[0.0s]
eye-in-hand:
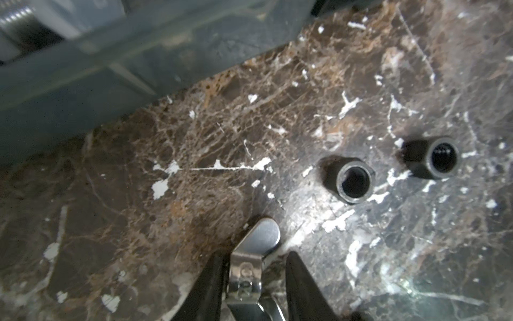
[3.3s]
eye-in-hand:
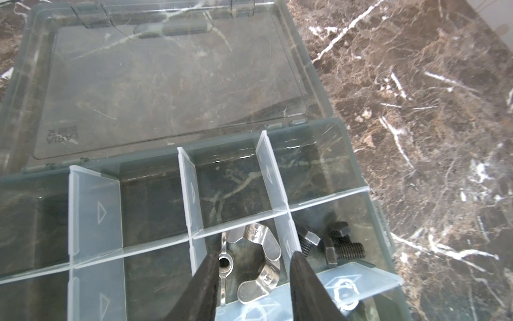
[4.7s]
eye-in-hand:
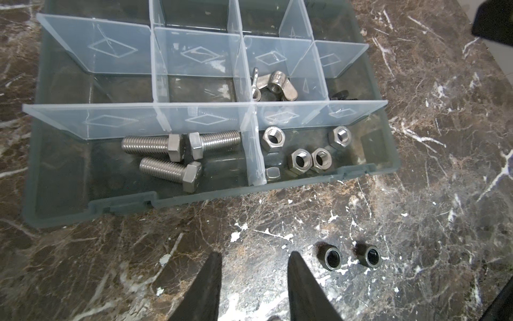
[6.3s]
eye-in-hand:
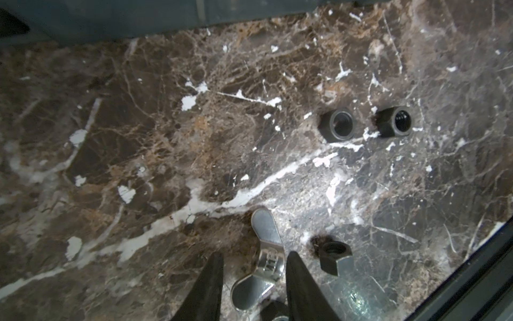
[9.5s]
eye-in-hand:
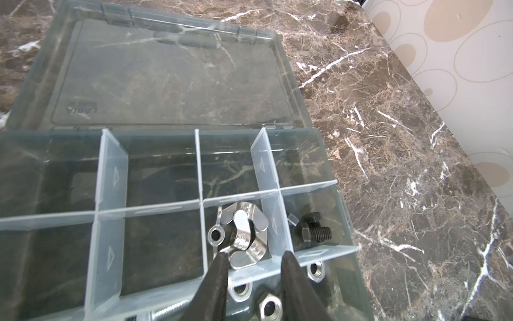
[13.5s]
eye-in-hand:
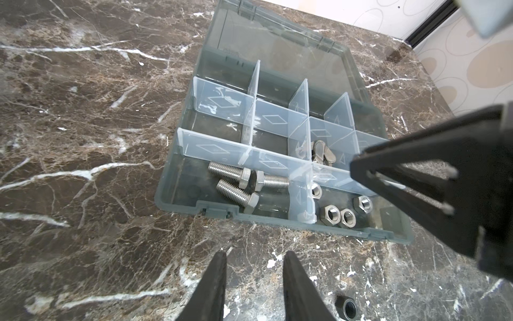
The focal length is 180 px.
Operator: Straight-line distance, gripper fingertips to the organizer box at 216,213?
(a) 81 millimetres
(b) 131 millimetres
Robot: a
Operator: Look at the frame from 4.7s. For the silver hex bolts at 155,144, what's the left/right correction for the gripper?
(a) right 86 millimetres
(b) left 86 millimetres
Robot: b
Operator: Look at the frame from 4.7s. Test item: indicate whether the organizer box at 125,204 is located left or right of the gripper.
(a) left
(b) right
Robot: a
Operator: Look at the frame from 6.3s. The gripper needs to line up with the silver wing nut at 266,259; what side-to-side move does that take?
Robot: right 8 millimetres
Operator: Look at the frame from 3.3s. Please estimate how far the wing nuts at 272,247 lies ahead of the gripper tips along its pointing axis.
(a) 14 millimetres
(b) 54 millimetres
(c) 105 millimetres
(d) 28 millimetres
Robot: b
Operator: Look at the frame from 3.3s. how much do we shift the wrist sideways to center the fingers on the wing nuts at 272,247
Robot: right 18 millimetres
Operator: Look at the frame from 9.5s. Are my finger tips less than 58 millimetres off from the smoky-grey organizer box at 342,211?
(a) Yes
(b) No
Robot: b
